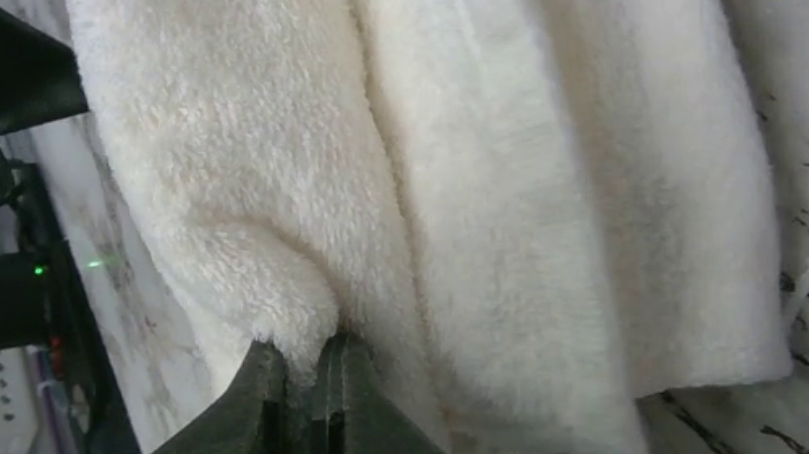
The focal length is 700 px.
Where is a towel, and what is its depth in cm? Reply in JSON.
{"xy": [415, 84], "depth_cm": 11.9}
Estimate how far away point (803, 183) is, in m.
0.095
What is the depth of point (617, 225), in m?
0.103
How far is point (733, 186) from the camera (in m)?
0.094
